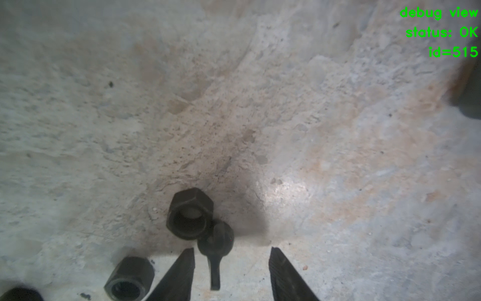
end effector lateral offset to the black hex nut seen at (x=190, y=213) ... left 2 cm
